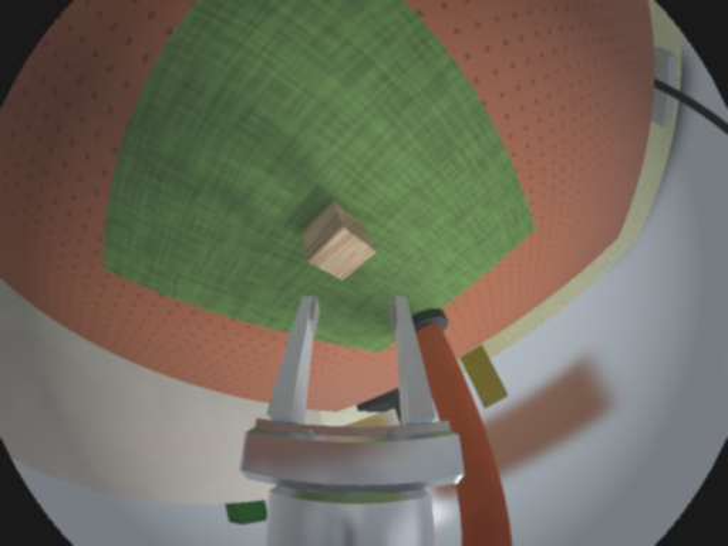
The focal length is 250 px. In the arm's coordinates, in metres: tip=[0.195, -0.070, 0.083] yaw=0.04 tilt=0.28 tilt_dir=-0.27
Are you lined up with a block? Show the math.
Block: pixel (337, 242)
Going straight down, the gripper lands at: (337, 249)
Offset right in the image: about 0.000 m
Offset up in the image: about 0.008 m
Image right, in the arm's axes = (cos(yaw), sin(yaw)) = (cos(0.04), sin(0.04)) = (0.999, 0.040)
Image up, in the arm's axes = (-sin(yaw), cos(yaw)) = (-0.040, 0.999)
Move = offset right * image right + offset up * image up = 0.000 * (0.999, 0.040) + 0.008 * (-0.040, 0.999) = (0.000, 0.008) m
Goal = tip + move = (0.195, -0.070) + (0.000, 0.008) = (0.195, -0.062) m
Distance to move = sqrt(0.000^2 + 0.008^2) = 0.008 m
Lined up (within 0.02 m)? 0.008 < 0.02, so yes
